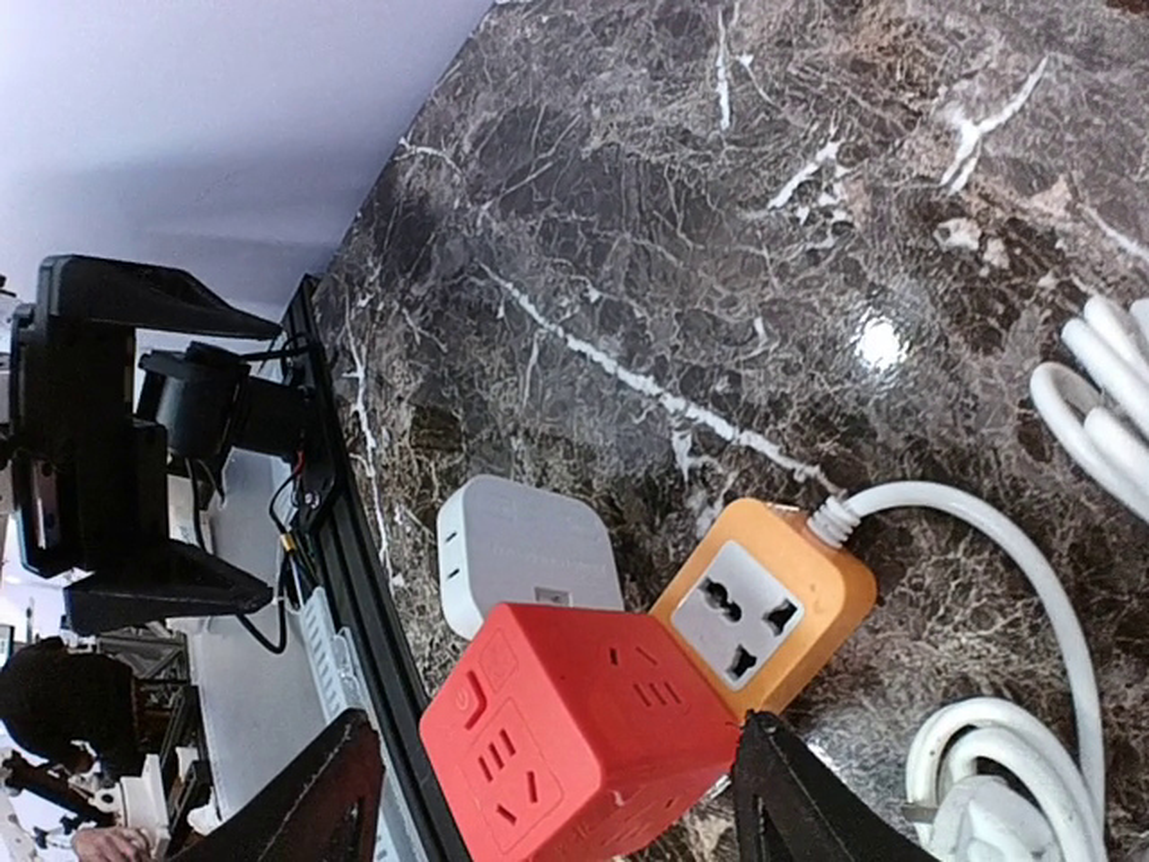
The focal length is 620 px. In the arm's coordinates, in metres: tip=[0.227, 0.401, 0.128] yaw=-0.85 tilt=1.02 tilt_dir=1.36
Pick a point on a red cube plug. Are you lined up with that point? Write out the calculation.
Red cube plug: pixel (577, 735)
Going straight down, the gripper lands at: (788, 686)
Error right in the image ≈ -0.021 m
Error up in the image ≈ -0.004 m
Image right, in the arm's axes = (cos(yaw), sin(yaw)) = (cos(-0.85), sin(-0.85)) = (0.660, -0.751)
Image up, in the arm's axes = (-sin(yaw), cos(yaw)) = (0.751, 0.660)
Move = error right × image right + error up × image up = -0.021 × (0.660, -0.751) + (-0.004) × (0.751, 0.660) = (-0.017, 0.013) m
Goal = tip + move = (0.227, 0.401) + (-0.017, 0.013) = (0.210, 0.414) m
Distance to move = √((-0.017)² + 0.013²) = 0.021 m
Lined up (within 0.02 m)? 0.021 ≥ 0.02, so no
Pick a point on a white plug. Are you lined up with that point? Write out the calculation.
White plug: pixel (516, 543)
Going straight down, the gripper lands at: (788, 686)
Error right in the image ≈ -0.075 m
Error up in the image ≈ 0.047 m
Image right, in the arm's axes = (cos(yaw), sin(yaw)) = (cos(-0.85), sin(-0.85)) = (0.660, -0.751)
Image up, in the arm's axes = (-sin(yaw), cos(yaw)) = (0.751, 0.660)
Move = error right × image right + error up × image up = -0.075 × (0.660, -0.751) + 0.047 × (0.751, 0.660) = (-0.014, 0.087) m
Goal = tip + move = (0.227, 0.401) + (-0.014, 0.087) = (0.213, 0.488) m
Distance to move = √((-0.014)² + 0.087²) = 0.088 m
Lined up (within 0.02 m)? 0.088 ≥ 0.02, so no
